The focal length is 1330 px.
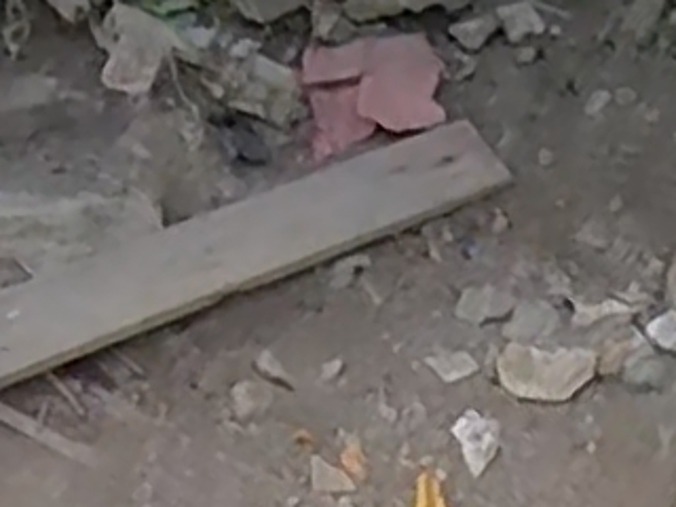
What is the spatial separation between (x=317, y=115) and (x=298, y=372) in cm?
29.3

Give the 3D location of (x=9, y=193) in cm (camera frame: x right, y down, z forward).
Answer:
(-29.1, -5.3, 117.5)

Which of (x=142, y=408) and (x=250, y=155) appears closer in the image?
(x=142, y=408)

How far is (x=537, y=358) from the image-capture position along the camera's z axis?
3.513 feet

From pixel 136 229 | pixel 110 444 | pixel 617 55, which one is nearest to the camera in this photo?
pixel 110 444

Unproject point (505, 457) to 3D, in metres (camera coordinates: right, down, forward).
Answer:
(0.128, 0.156, 1.016)

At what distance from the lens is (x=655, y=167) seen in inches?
46.90

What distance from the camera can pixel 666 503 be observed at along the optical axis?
0.985 meters

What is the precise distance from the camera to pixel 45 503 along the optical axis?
0.996 metres

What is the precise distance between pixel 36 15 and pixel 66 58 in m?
0.051

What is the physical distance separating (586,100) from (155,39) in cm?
41.6

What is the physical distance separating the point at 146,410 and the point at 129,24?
42.2cm

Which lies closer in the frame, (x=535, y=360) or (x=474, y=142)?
(x=535, y=360)

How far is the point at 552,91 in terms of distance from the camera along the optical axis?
1.265 meters

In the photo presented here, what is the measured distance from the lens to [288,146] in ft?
4.075

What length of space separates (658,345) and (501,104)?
0.985 ft

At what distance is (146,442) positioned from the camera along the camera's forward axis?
41.03 inches

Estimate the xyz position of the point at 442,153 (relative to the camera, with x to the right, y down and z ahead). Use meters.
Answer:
(0.094, -0.090, 1.204)

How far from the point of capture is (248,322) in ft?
3.643

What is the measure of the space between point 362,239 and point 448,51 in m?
0.243

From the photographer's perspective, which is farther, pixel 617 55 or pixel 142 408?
pixel 617 55

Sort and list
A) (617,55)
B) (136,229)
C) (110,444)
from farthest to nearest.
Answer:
1. (617,55)
2. (136,229)
3. (110,444)

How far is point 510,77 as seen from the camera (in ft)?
4.189
